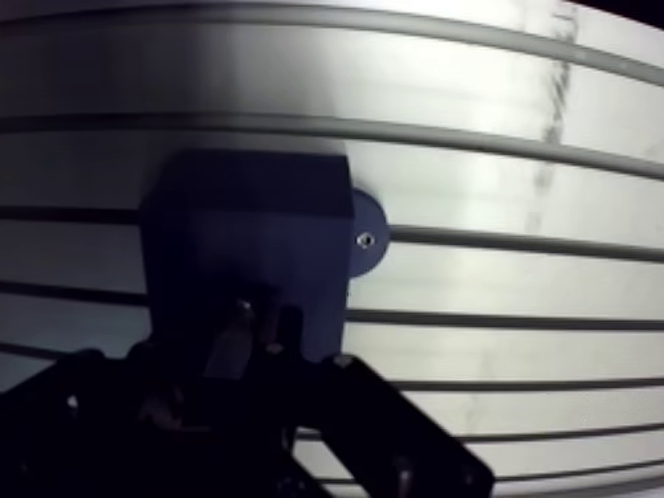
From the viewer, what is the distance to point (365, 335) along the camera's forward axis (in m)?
0.276

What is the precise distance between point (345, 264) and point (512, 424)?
0.705ft

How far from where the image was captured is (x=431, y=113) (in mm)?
219

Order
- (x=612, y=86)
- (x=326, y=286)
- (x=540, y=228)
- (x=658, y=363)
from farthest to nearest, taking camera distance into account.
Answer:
(x=658, y=363) > (x=540, y=228) > (x=612, y=86) > (x=326, y=286)

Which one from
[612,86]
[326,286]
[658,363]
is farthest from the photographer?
[658,363]

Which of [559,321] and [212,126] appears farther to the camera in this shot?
[559,321]

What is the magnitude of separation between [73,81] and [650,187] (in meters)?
0.297

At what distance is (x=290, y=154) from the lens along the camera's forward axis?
22.4cm

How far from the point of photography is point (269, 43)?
20.4cm

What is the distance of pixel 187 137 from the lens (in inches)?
8.80

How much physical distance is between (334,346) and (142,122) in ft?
0.451

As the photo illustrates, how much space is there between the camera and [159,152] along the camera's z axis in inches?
8.92

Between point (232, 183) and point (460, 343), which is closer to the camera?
point (232, 183)

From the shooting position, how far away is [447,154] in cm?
22.8

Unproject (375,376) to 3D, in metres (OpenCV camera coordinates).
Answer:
(0.011, 0.031, 0.122)

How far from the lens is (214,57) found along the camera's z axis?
20.6 cm

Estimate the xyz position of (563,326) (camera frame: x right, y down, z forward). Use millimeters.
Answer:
(139, 46, 279)

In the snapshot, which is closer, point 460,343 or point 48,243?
point 48,243

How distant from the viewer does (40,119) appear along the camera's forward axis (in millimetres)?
220

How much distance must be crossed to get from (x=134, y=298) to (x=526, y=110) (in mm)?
227

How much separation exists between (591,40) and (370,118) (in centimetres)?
11.3

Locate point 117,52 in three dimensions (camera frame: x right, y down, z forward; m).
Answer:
(-0.097, -0.090, 0.203)

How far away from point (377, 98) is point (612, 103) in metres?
0.118
